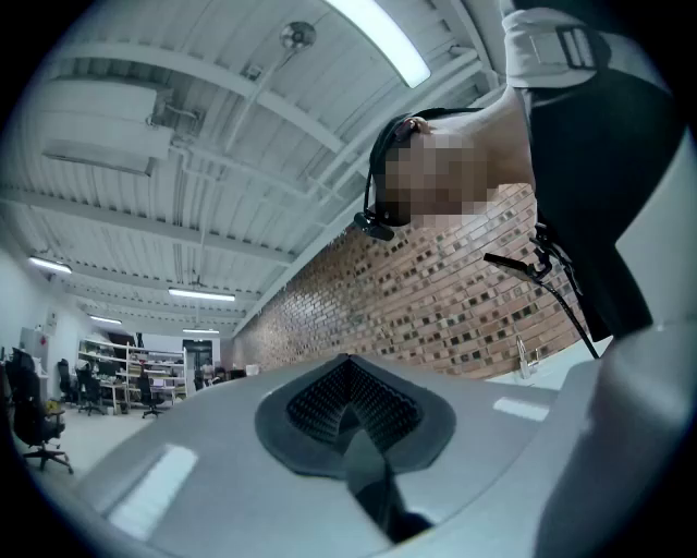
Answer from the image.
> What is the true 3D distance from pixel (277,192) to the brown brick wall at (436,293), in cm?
183.6 cm
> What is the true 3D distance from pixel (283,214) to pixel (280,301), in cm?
144.5 cm
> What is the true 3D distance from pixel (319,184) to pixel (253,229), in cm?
121.0 cm
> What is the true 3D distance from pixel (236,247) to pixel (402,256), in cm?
212.5 cm
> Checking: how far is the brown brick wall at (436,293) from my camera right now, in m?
1.032 m
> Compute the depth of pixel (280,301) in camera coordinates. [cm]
264.8 cm
